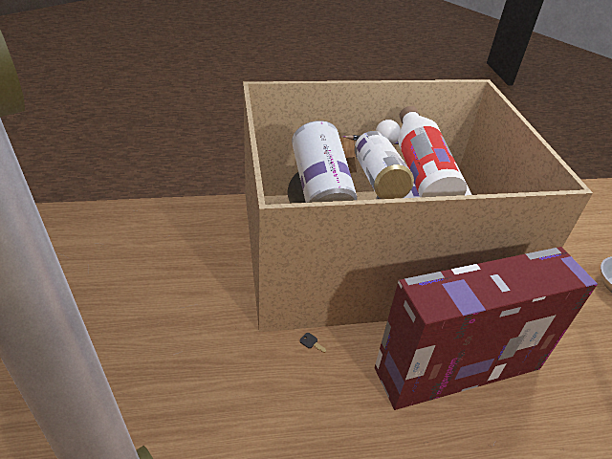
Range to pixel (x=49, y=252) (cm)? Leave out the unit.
26.6
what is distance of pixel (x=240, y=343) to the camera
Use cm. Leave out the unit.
67.5
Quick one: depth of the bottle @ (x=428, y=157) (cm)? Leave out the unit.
68.7
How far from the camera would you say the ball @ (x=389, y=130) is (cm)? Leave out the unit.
77.7
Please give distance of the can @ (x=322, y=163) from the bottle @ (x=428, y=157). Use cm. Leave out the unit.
15.3
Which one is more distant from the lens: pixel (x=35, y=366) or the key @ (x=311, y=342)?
key @ (x=311, y=342)
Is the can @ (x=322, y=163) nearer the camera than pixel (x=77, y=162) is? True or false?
true
